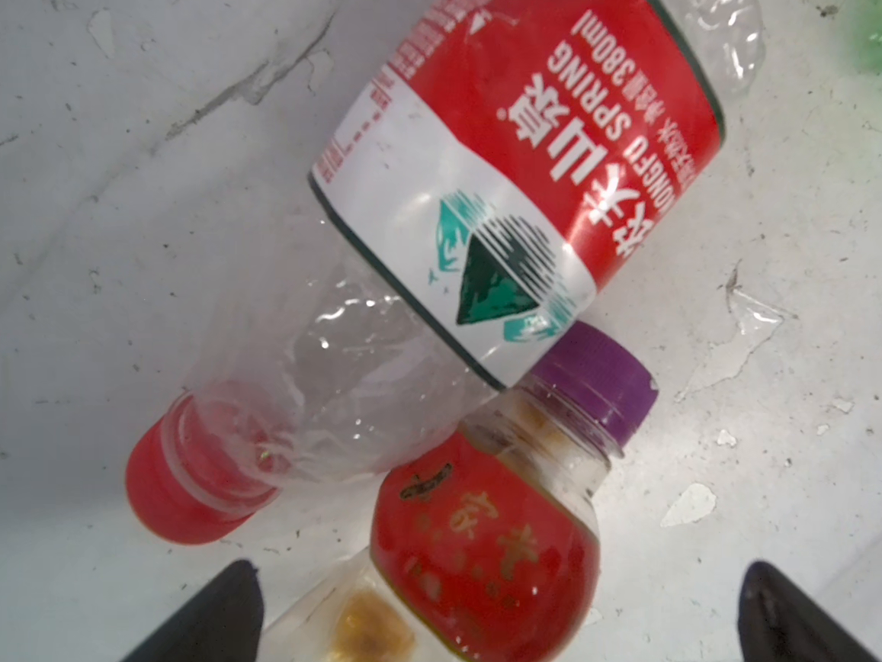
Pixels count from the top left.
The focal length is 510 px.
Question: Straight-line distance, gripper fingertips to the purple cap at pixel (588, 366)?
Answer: 2.0 inches

